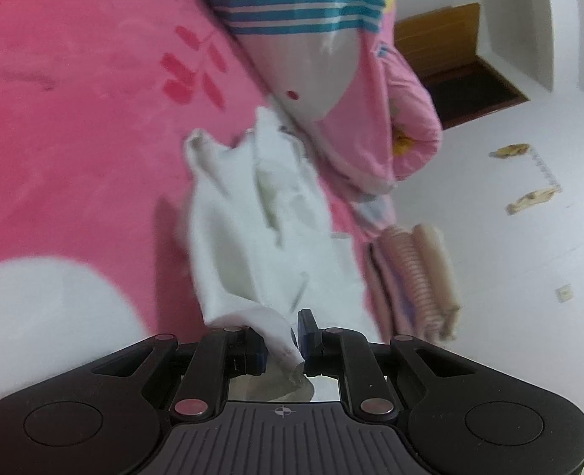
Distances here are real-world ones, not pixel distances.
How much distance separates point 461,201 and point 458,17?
1.51m

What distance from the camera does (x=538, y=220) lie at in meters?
1.38

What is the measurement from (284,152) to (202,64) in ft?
0.46

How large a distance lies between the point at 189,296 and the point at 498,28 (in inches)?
125.55

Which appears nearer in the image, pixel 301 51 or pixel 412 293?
pixel 301 51

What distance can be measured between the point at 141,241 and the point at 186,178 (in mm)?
72

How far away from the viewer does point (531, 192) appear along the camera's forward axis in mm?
1470

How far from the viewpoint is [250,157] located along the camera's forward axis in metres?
0.28

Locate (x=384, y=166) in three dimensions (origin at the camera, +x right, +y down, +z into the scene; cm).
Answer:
(19.7, -15.0, 63.7)

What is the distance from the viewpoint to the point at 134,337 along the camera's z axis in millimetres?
120

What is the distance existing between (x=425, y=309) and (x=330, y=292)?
0.38 m

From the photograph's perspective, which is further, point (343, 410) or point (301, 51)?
point (301, 51)

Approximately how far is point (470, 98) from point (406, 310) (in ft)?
7.40

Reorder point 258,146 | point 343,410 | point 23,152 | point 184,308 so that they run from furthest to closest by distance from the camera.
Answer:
point 258,146
point 184,308
point 23,152
point 343,410

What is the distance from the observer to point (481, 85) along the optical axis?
206.5 cm

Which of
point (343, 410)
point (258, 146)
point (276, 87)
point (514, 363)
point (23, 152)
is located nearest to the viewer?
point (343, 410)

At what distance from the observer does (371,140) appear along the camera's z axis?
55.6 centimetres

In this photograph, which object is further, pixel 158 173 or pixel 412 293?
pixel 412 293

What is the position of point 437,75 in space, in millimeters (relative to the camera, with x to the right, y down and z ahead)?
(1310, -1456, 2345)

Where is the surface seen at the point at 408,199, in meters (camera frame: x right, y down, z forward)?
(0.736, -0.243, 1.876)

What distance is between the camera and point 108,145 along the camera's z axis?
5.61 inches

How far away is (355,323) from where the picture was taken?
1.221 feet

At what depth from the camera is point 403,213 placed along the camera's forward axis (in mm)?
1846
